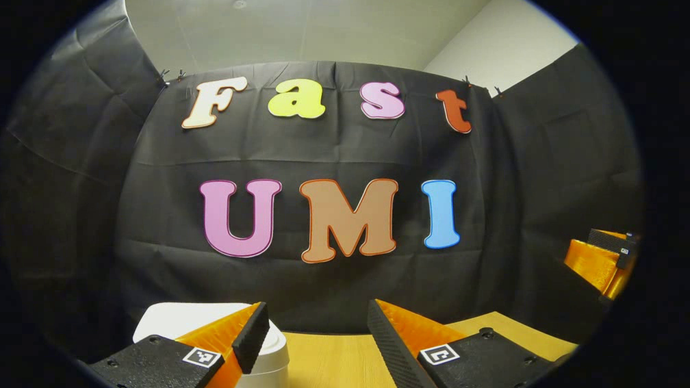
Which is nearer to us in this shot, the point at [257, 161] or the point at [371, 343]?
point at [371, 343]
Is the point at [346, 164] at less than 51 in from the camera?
yep
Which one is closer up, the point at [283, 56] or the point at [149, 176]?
point at [149, 176]
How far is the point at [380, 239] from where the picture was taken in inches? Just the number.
27.5
